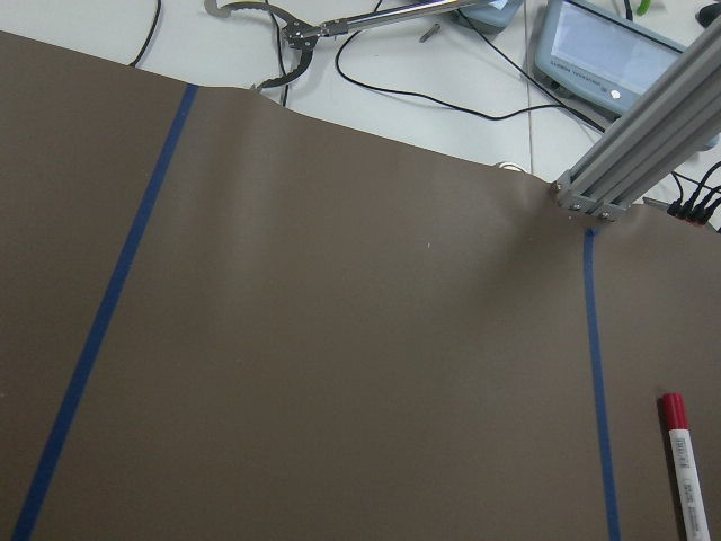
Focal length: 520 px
<question>Distance from camera: which is greater, the spot at pixel (x=41, y=487) or the spot at pixel (x=10, y=46)?
[A] the spot at pixel (x=41, y=487) [B] the spot at pixel (x=10, y=46)</question>
<answer>[B]</answer>
<question>Is the spot at pixel (x=241, y=362) or the spot at pixel (x=696, y=354) the nearer one?
[A] the spot at pixel (x=241, y=362) [B] the spot at pixel (x=696, y=354)</question>
<answer>[A]</answer>
<question>Checking: how far is the spot at pixel (x=263, y=396) from my camera right now?
[A] 70.8cm [B] 37.4cm [C] 19.7cm</question>
<answer>[B]</answer>
